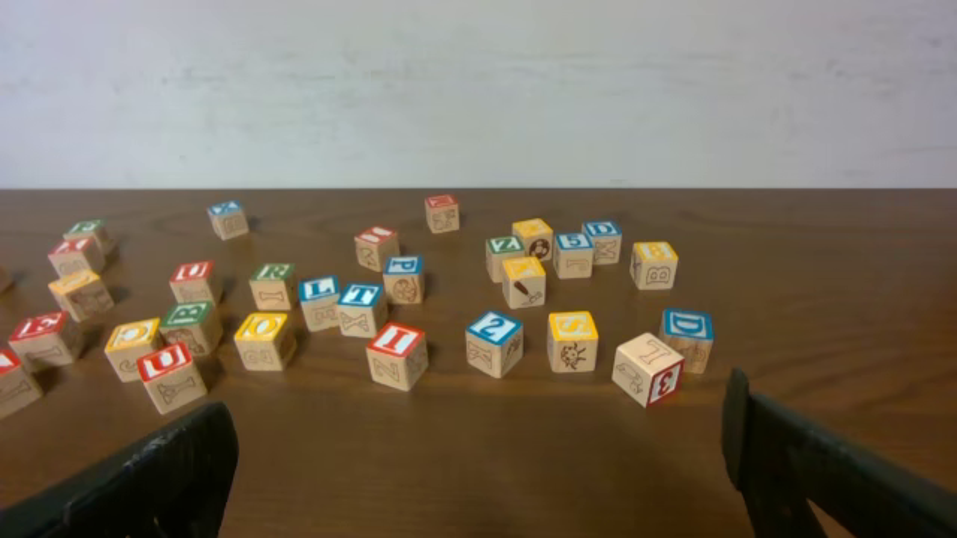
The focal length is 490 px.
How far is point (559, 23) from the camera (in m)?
0.514
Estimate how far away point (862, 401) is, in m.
0.303
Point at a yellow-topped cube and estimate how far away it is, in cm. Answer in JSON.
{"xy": [573, 331], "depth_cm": 32.7}
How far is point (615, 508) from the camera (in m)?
0.250
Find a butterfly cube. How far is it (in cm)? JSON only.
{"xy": [397, 351], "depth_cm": 31.7}
